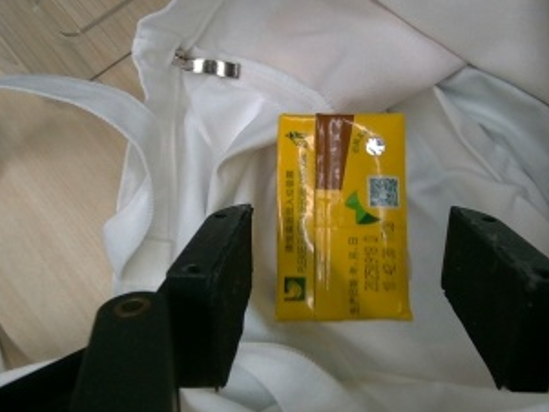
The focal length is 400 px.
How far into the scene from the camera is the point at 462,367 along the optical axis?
0.195 metres

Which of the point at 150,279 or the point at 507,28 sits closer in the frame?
the point at 507,28

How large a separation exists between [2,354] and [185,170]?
133 mm

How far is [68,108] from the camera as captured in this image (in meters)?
0.238

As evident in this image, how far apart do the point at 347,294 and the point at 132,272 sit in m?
0.130

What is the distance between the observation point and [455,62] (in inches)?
7.64

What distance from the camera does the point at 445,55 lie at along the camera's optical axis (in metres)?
0.193

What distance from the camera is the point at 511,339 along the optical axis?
0.069 meters

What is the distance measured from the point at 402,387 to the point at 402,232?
11.2 centimetres

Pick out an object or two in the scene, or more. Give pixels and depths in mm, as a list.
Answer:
- yellow juice carton [341,216]: 113 mm
- white tote bag [507,95]: 190 mm

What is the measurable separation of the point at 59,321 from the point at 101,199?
0.067 metres

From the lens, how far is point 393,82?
189 mm

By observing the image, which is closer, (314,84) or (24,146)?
(314,84)

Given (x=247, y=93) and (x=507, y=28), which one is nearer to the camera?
(x=507, y=28)

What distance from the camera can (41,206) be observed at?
0.749 feet

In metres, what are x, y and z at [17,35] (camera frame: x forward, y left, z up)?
(0.251, 0.154, 0.103)

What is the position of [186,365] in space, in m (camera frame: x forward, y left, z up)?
(0.074, 0.016, -0.029)

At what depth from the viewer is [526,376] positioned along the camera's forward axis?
70 mm
